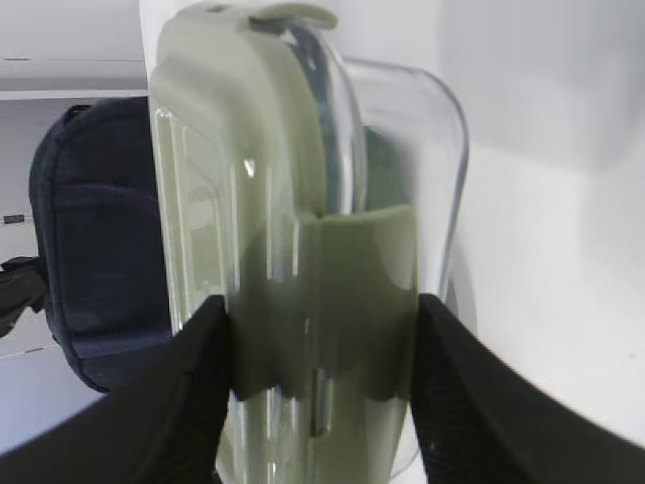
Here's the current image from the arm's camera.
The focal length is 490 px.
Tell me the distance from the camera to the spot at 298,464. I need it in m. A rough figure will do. 0.10 m
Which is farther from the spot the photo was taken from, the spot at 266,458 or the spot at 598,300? The spot at 598,300
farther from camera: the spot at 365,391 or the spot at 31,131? The spot at 31,131
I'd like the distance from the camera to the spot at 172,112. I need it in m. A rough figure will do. 0.13 m
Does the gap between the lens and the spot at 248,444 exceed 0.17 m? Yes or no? No
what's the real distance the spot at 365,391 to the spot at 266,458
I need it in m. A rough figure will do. 0.03 m
